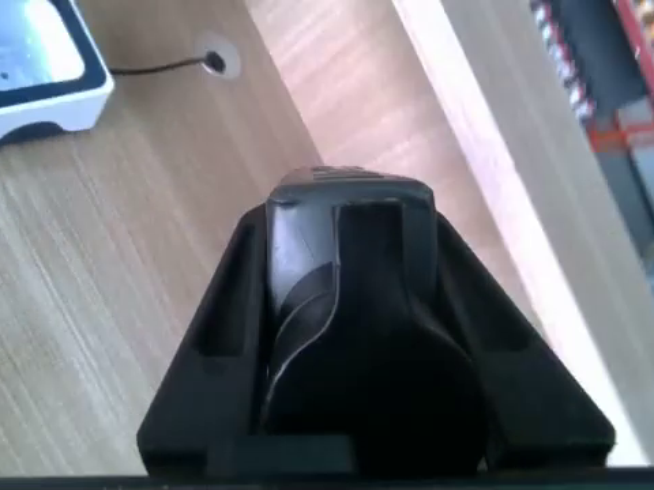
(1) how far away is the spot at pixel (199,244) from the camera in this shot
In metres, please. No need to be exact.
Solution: 0.41 m, roughly.
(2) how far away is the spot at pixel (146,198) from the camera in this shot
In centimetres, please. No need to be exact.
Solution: 39 cm or so.
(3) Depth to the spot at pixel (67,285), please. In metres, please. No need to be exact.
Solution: 0.32 m.
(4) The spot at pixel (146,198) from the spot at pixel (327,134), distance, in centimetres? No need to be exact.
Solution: Around 24 cm, point to point.
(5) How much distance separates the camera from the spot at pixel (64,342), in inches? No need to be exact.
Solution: 12 in or so.
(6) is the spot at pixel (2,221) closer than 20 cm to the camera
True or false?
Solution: false
